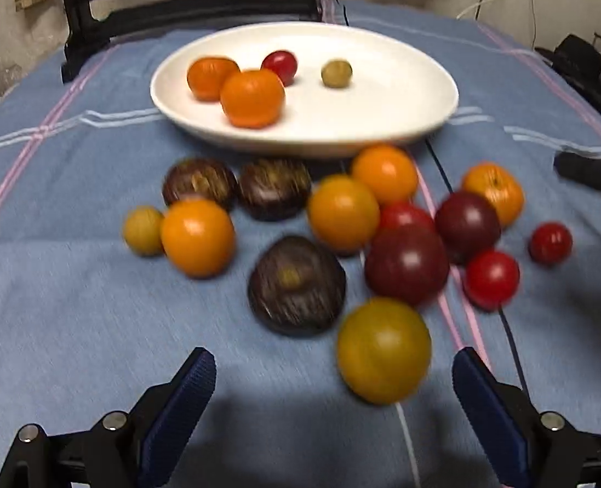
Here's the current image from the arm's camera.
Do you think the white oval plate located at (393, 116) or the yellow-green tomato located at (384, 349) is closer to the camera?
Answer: The yellow-green tomato.
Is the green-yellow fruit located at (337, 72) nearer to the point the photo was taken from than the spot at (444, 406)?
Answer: No.
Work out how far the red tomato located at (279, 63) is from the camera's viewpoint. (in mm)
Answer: Approx. 250 millimetres.
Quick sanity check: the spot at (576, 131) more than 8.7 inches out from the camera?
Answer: Yes.
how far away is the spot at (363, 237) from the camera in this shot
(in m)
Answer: Approx. 0.161 metres.
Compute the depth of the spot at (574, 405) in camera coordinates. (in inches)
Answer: Approx. 4.6 inches.
